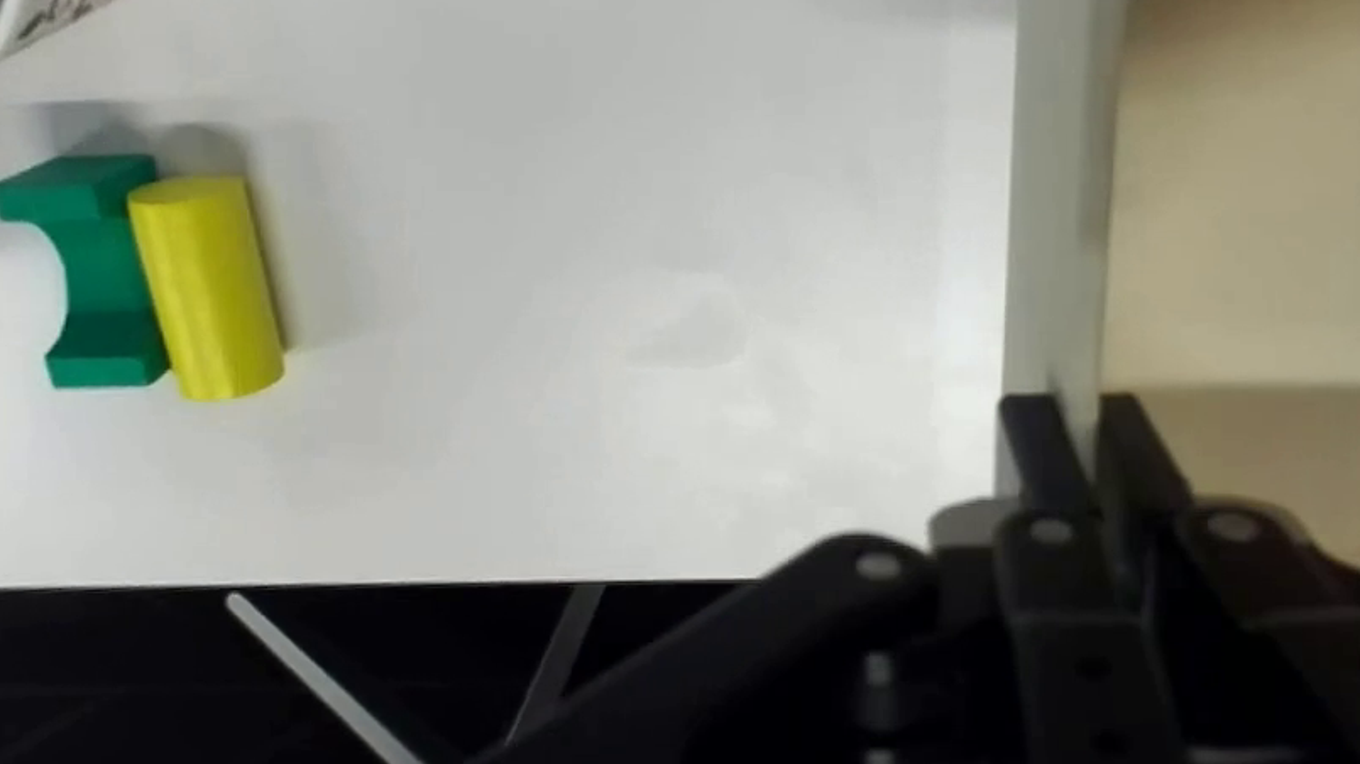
[request] how long is the yellow cylinder
Measure in m. Answer in a sentence.
[reply] The overall length of the yellow cylinder works out to 0.064m.
[request] How far apart are the green block near column 65, row 196 and the yellow cylinder near column 191, row 217 in real space, point to point? Measure in m. Answer in a sentence.
[reply] The real-world distance between the green block near column 65, row 196 and the yellow cylinder near column 191, row 217 is approximately 0.034m.
